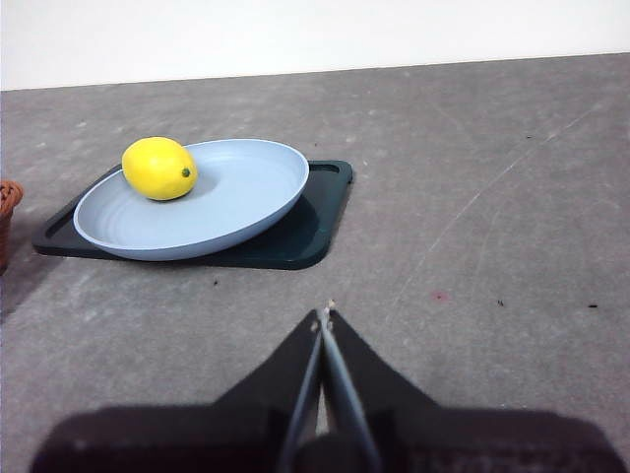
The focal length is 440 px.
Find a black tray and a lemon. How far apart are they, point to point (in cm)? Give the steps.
Black tray: at (296, 241), depth ≈ 34.5 cm
Lemon: at (158, 167), depth ≈ 38.4 cm
Gap across the image ≈ 13.7 cm
Depth gap = 38.4 - 34.5 = 3.9 cm
Straight-line distance = √(gap across the image² + depth gap²) = √(13.7² + 3.9²) = 14.2 cm
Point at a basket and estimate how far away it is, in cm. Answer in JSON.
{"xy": [12, 191], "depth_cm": 34.5}
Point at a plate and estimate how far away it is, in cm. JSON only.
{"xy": [252, 179], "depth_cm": 42.6}
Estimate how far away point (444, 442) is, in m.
0.053
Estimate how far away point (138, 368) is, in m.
0.270
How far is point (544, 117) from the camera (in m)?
0.489
